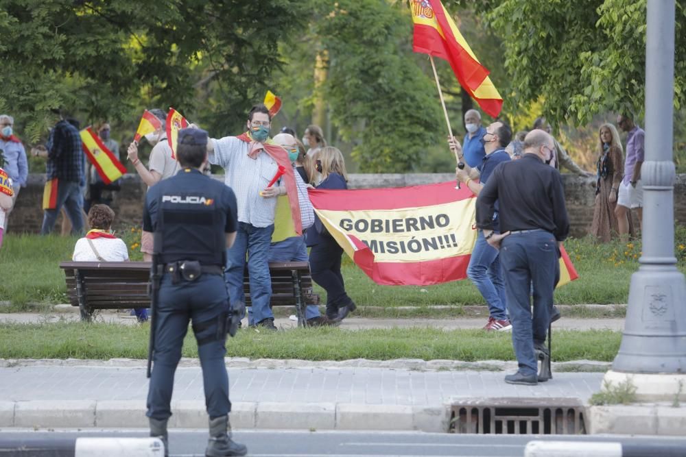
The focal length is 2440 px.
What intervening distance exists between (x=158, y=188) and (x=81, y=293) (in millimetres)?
9523

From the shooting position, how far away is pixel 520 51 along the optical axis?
35.8 metres

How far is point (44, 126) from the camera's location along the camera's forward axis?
33562 millimetres

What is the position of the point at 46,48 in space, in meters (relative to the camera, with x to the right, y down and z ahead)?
(-4.16, -2.52, 34.28)

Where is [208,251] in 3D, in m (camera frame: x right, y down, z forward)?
(-0.81, 0.14, 14.74)

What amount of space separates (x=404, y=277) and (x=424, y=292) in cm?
236

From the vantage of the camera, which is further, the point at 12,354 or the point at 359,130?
the point at 359,130

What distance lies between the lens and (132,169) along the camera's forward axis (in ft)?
208

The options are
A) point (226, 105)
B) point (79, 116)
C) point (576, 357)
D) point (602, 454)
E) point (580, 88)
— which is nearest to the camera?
point (602, 454)

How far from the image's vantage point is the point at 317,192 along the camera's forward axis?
27.0 metres

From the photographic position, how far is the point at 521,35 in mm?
35594

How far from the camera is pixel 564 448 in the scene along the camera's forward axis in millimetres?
12969

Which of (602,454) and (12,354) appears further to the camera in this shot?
(12,354)

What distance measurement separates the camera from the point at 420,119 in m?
59.0

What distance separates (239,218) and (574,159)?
44210 millimetres

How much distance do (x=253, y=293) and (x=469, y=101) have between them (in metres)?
35.5

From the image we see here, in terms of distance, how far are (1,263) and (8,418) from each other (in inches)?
669

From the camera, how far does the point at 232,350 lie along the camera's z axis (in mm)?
20625

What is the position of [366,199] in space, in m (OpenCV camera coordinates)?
(0.27, -0.34, 27.91)

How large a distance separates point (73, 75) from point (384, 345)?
19395 millimetres

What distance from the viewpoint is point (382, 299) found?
94.2 feet

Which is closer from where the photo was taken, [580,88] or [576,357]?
[576,357]

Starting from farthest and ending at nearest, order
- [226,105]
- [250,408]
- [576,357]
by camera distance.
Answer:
[226,105]
[576,357]
[250,408]
